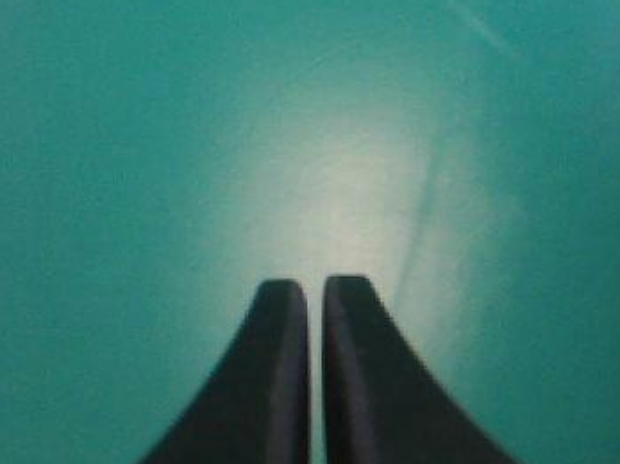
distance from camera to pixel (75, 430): 0.32 m
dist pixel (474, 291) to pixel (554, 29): 0.08 m
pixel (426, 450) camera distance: 0.08 m
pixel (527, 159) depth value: 0.25 m
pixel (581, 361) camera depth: 0.25 m
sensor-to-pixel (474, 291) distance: 0.26 m
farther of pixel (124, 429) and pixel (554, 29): Pixel (124, 429)
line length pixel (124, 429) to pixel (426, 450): 0.25 m
